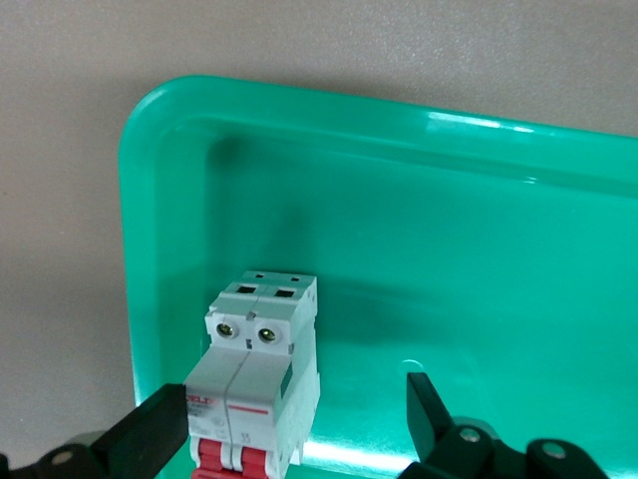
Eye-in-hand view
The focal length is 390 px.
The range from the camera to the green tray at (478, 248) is 17.2 cm.
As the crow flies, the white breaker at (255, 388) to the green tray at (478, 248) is 11.1 cm.
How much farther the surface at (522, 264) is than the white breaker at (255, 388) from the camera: 3.5 cm.
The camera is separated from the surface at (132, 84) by 16.2 cm.
